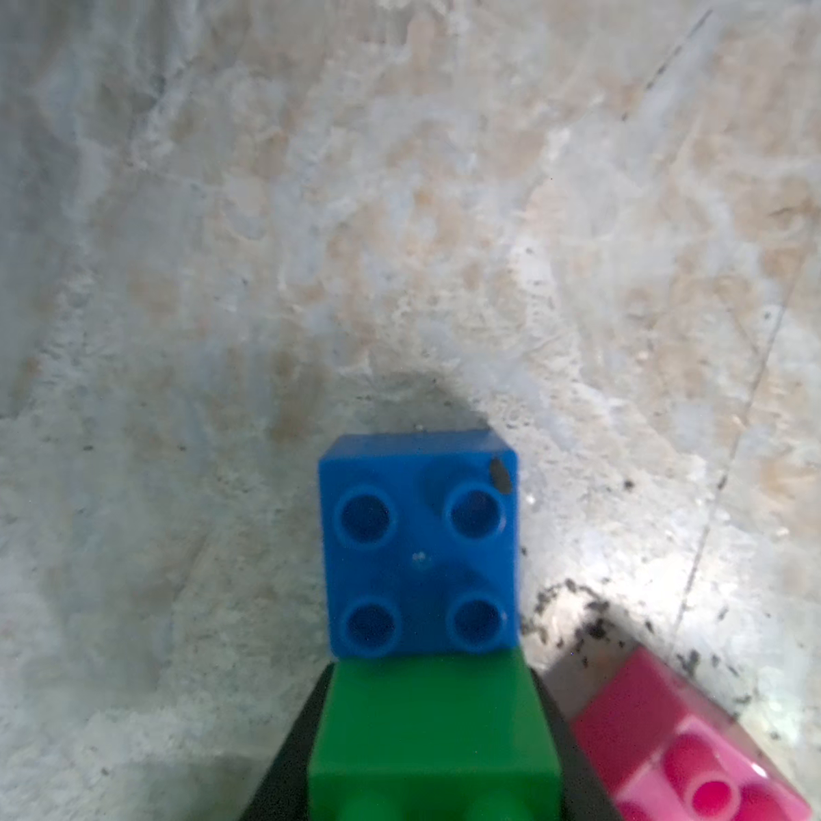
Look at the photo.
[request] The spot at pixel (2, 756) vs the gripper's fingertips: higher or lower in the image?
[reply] lower
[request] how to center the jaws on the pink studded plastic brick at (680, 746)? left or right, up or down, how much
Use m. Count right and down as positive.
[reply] +0.047, +0.001
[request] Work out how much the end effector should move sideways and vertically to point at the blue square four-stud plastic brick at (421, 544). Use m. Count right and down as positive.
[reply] -0.001, -0.036
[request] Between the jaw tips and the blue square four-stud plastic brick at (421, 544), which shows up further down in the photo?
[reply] the jaw tips
